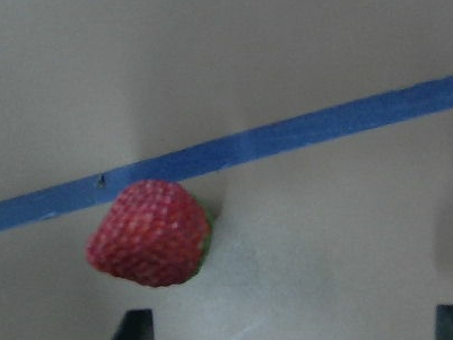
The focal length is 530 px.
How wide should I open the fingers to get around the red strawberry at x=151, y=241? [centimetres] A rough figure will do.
About 3 centimetres across.

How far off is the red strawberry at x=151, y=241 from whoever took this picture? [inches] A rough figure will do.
Roughly 6 inches from the viewpoint.

